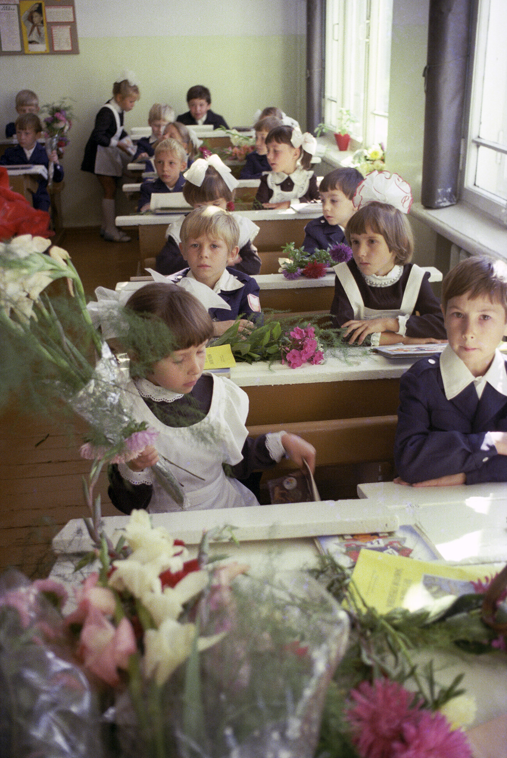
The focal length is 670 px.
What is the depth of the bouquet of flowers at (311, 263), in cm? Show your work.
Edges: (282, 258), (347, 260)
Physical span ≈ 28.6 cm
Apparent span = √((347 - 282)² + (260 - 258)²) = 65 px
Depth = focal length × physical span / apparent span = 670 × 28.6 / 65 = 294.8 cm
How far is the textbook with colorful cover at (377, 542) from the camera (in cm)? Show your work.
Edges: (320, 552), (427, 542)
Physical span ≈ 18.3 cm
Apparent span = √((427 - 320)² + (552 - 542)²) = 107 px
Depth = focal length × physical span / apparent span = 670 × 18.3 / 107 = 114.6 cm
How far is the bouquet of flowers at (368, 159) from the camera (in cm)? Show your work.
Edges: (351, 164), (385, 152)
Physical span ≈ 25.5 cm
Apparent span = √((385 - 351)² + (164 - 152)²) = 36 px
Depth = focal length × physical span / apparent span = 670 × 25.5 / 36 = 474.6 cm
